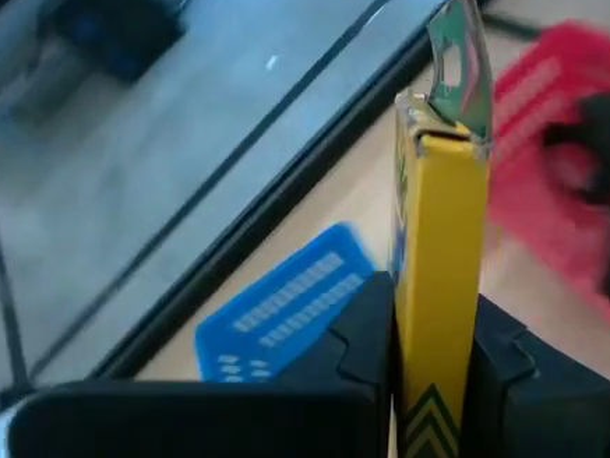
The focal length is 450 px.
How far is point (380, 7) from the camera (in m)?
1.774
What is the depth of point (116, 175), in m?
2.101
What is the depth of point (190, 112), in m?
2.064
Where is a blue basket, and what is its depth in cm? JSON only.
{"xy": [274, 320], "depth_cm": 27.9}
